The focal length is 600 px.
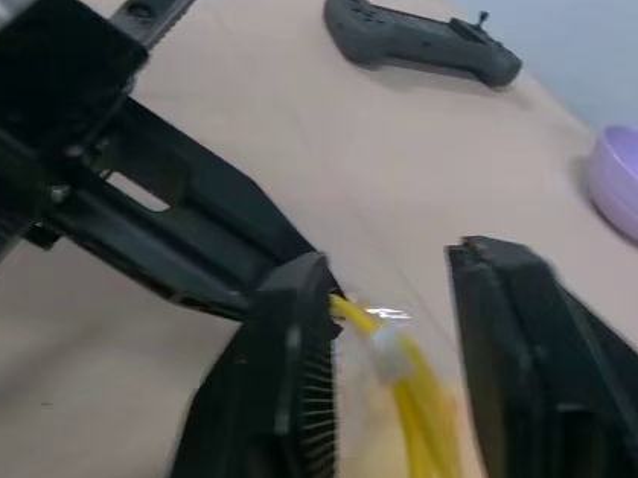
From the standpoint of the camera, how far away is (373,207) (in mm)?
365

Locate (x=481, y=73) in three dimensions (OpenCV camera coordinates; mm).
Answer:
(164, -165, 582)

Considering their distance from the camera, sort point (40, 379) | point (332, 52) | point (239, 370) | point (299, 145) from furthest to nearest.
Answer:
point (332, 52)
point (299, 145)
point (40, 379)
point (239, 370)

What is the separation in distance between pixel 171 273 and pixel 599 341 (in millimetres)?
94

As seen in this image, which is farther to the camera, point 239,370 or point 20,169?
point 20,169

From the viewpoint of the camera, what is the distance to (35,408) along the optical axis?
208 mm

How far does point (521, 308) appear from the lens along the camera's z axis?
0.07 metres

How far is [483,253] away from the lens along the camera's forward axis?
3.30 inches

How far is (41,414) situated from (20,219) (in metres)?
0.10

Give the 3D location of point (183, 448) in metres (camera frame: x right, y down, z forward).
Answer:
(-0.015, 0.023, 0.066)

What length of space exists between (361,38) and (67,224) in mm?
404

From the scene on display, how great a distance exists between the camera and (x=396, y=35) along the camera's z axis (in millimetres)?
508

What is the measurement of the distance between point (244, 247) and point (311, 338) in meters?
0.07

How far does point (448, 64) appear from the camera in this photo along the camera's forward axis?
1.844 ft

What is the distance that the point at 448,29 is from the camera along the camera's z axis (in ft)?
1.92

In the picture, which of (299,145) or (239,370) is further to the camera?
(299,145)

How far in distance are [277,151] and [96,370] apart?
0.19 metres

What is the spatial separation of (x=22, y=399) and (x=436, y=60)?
1.501ft

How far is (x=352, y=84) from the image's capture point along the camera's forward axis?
1.576ft

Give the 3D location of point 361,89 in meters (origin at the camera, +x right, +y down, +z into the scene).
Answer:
(0.036, -0.122, 0.480)

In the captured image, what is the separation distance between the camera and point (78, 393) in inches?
8.52

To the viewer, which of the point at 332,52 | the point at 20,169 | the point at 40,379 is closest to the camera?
the point at 20,169
